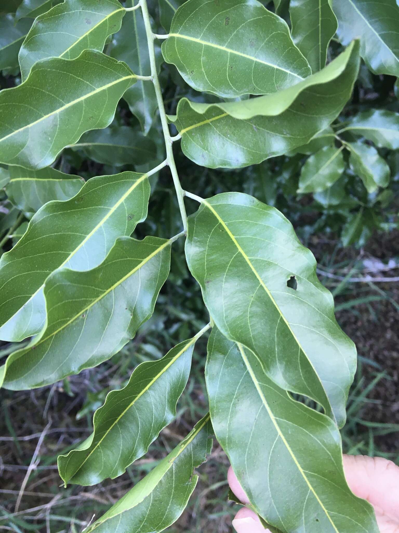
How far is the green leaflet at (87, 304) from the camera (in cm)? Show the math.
Opposite edges: (3, 387), (170, 242)
Actual size: about 9.9 cm
Size in pixels = sqrt((170 - 3)^2 + (387 - 242)^2) = 221 px
Focal length: about 440 px
Depth = focal length * actual size / size in pixels = 440 * 9.9 / 221 = 19.7 cm
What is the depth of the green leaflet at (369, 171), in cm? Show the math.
Opposite edges: (351, 142), (383, 187)
Actual size: about 4.3 cm
Size in pixels = sqrt((383 - 351)^2 + (187 - 142)^2) = 55 px
Depth = focal length * actual size / size in pixels = 440 * 4.3 / 55 = 34.4 cm
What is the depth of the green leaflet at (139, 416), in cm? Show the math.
Opposite edges: (203, 330), (77, 484)
Actual size: about 10.3 cm
Size in pixels = sqrt((203 - 77)^2 + (484 - 330)^2) = 199 px
Depth = focal length * actual size / size in pixels = 440 * 10.3 / 199 = 22.8 cm
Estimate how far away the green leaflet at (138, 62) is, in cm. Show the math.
Opposite edges: (126, 12), (145, 134)
Actual size: about 7.8 cm
Size in pixels = sqrt((145 - 126)^2 + (134 - 12)^2) = 123 px
Depth = focal length * actual size / size in pixels = 440 * 7.8 / 123 = 27.9 cm
